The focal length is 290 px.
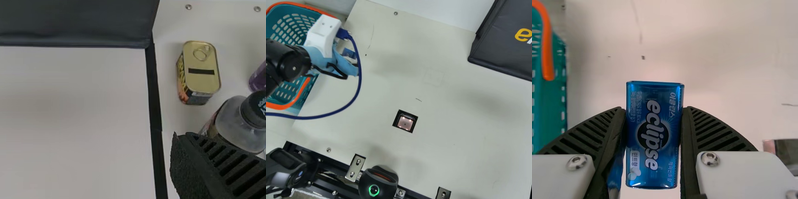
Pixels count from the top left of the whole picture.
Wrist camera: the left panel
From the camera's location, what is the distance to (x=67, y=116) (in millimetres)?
472

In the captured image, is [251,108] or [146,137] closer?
[251,108]

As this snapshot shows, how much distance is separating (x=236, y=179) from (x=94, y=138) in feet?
1.27

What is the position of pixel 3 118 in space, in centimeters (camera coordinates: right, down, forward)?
(-21.4, 3.0, 45.4)

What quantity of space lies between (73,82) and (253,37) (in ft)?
1.20

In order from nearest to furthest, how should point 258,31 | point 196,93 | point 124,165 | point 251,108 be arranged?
point 251,108 → point 124,165 → point 196,93 → point 258,31

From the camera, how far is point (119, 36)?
0.54m

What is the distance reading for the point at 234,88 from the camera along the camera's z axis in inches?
21.43

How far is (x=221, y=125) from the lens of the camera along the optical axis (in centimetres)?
36.3

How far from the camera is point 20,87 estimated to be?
486mm

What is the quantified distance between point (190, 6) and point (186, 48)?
0.16 meters

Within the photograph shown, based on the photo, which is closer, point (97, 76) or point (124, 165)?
point (124, 165)

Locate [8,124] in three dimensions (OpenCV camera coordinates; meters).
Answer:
(-0.204, 0.040, 0.451)

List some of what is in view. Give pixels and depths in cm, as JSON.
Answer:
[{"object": "yellow can", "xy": [200, 68], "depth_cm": 49.9}, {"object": "black-capped bottle", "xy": [247, 124], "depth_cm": 33.7}]

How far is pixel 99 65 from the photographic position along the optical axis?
529 millimetres

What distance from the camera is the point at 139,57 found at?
1.803ft

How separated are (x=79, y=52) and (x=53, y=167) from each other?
0.731 ft

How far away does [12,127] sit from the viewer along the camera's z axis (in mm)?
449
